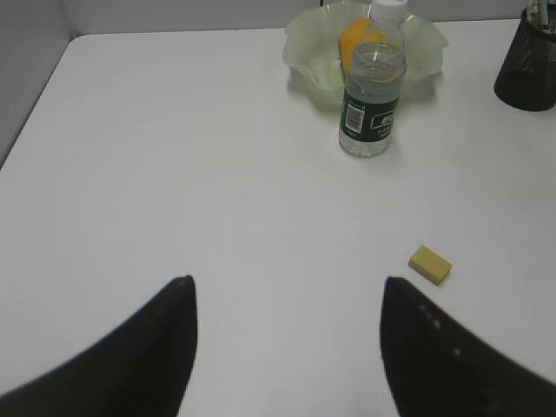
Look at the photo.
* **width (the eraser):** 2.2 cm
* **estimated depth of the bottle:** 41.2 cm
